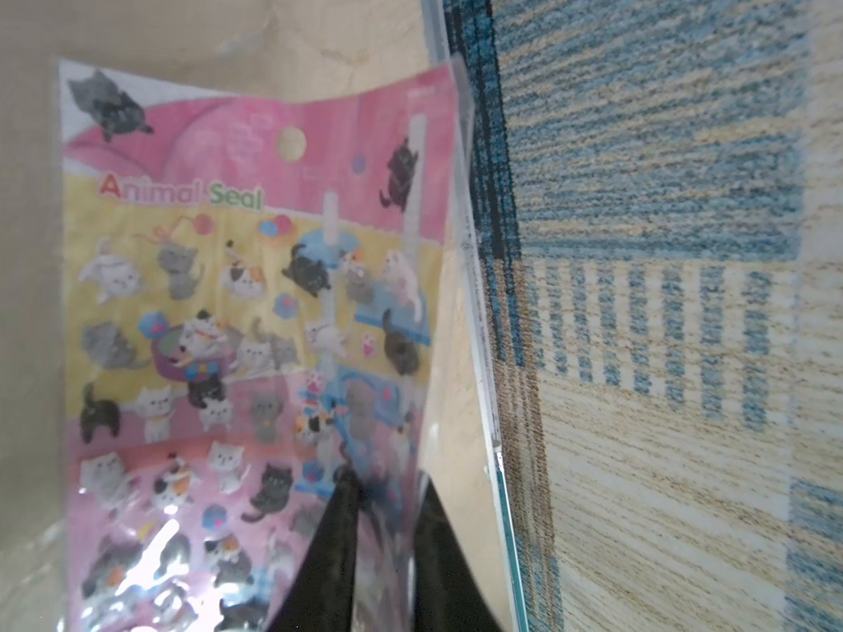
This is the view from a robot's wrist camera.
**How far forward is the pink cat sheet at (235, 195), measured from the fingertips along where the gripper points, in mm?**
38mm

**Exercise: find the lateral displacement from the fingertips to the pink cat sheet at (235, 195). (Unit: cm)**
4.0cm left

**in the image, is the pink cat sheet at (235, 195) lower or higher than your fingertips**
higher

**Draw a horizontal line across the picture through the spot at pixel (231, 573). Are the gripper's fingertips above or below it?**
above

